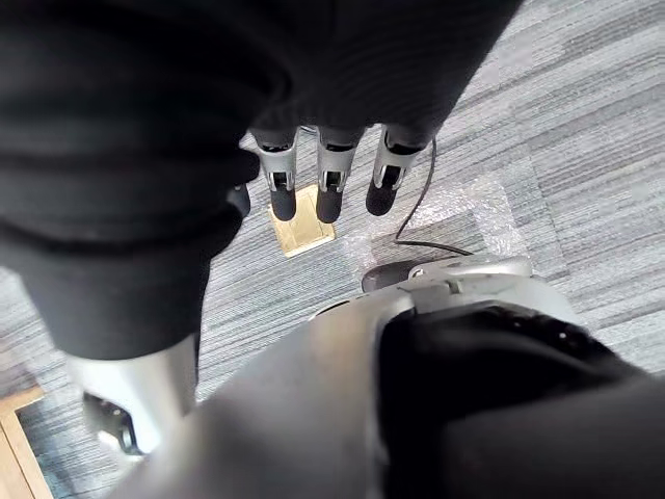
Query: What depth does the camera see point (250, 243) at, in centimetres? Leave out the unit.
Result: 63.1
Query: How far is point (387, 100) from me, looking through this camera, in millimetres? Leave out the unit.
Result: 65
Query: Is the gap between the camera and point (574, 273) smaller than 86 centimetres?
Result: yes
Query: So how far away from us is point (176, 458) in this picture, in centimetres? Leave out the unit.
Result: 6.7
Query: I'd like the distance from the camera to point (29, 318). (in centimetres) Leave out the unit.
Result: 76.6
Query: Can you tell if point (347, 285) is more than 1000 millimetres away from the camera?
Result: no
